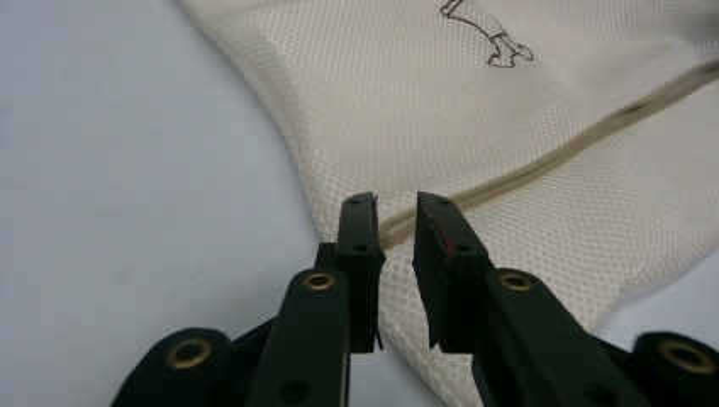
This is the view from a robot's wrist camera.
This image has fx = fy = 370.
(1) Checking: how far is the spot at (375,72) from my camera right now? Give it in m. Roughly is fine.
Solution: 0.24
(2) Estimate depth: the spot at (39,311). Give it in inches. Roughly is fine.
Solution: 5
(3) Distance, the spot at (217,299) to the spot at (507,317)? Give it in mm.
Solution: 123
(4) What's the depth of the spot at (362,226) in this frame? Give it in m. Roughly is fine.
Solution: 0.09
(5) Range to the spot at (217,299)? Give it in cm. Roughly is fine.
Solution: 15
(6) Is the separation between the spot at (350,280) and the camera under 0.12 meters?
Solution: Yes.
